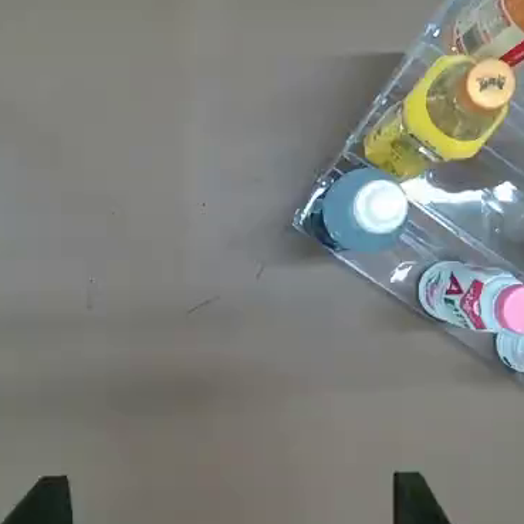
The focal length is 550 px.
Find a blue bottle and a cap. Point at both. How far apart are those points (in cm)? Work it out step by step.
Blue bottle: at (361, 212), depth: about 40.6 cm
Cap: at (523, 304), depth: about 43.5 cm
Gap across the image: about 15.1 cm
Depth gap = 43.5 - 40.6 = 2.9 cm
Distance = sqrt(gap across the image^2 + depth gap^2) = sqrt(15.1^2 + 2.9^2) = 15.4 cm
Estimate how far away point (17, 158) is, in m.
0.613
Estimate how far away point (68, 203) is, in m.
0.619
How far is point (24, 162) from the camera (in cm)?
61.4
